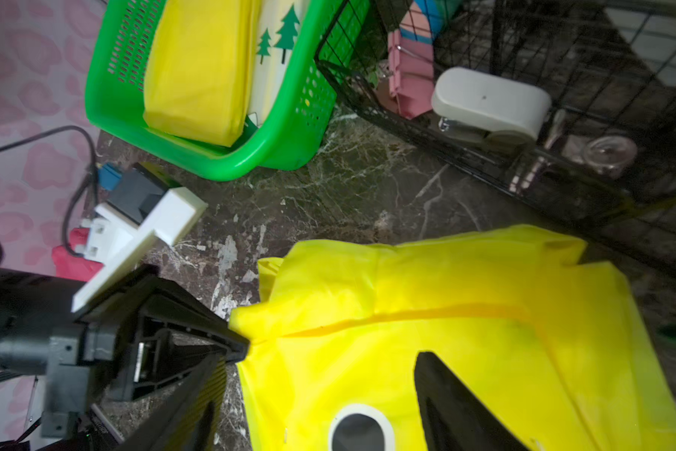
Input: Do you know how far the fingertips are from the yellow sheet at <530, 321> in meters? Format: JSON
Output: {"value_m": 0.124}
